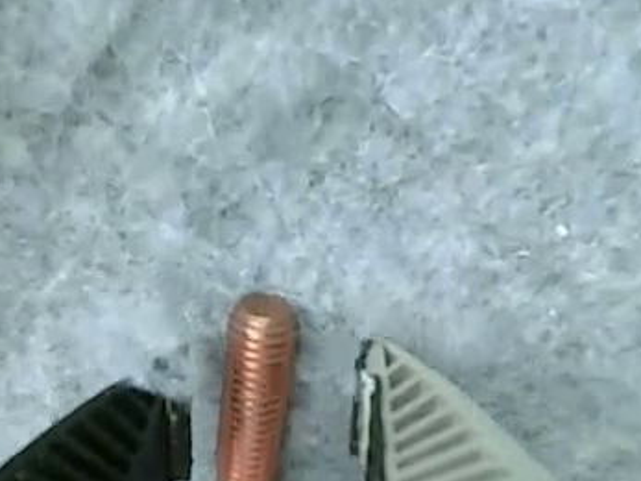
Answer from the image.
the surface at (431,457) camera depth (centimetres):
10.0
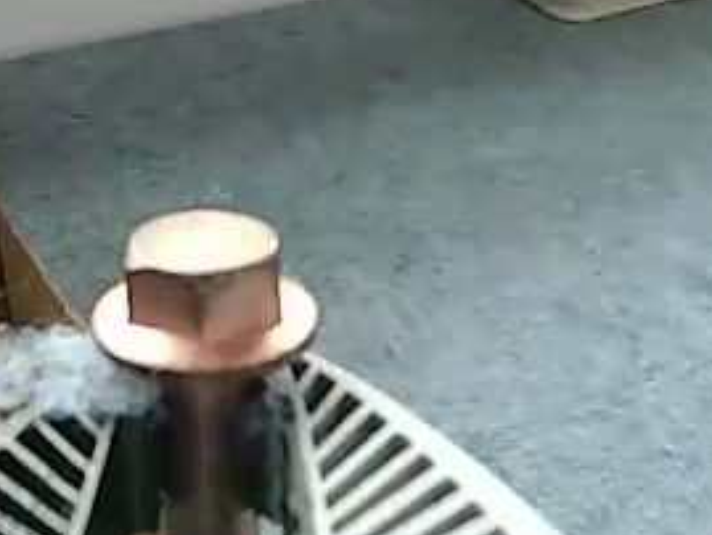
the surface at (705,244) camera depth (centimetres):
58.5
